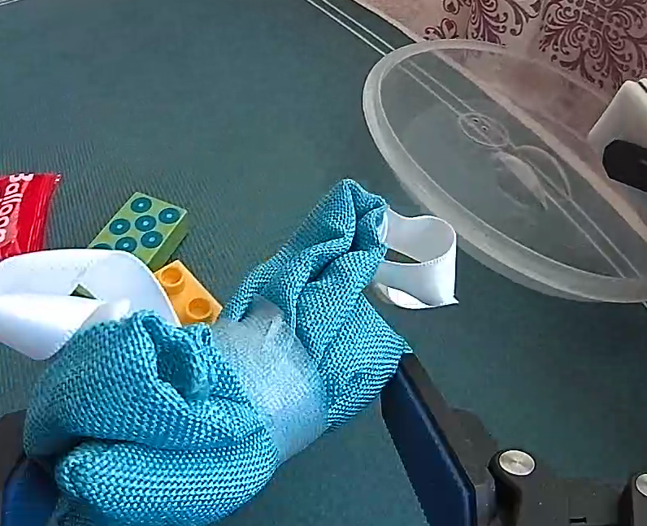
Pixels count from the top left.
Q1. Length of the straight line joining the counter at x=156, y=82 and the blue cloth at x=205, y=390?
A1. 28.3 centimetres

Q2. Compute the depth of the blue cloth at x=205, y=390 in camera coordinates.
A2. 7.8 centimetres

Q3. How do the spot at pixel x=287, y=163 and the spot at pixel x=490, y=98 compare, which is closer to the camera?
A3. The spot at pixel x=287, y=163

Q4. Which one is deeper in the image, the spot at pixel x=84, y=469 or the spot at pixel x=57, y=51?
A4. The spot at pixel x=57, y=51

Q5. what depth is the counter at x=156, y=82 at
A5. 30.6 centimetres

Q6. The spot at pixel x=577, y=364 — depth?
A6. 21.2 centimetres

